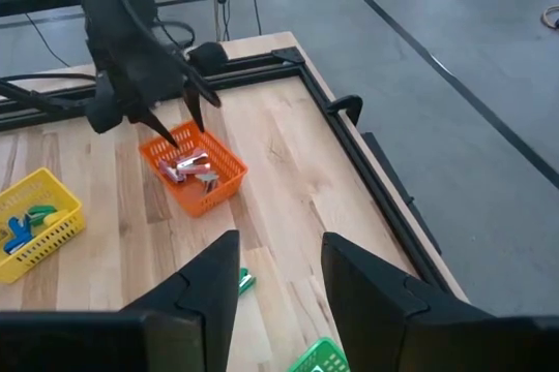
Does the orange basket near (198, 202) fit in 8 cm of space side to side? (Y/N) N
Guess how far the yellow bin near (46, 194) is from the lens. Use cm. Roughly 53.4 cm from the viewpoint.
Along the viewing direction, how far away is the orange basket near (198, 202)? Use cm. Approximately 48.5 cm.
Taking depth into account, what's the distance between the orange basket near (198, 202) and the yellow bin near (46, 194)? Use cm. Straight line: 25.6 cm.
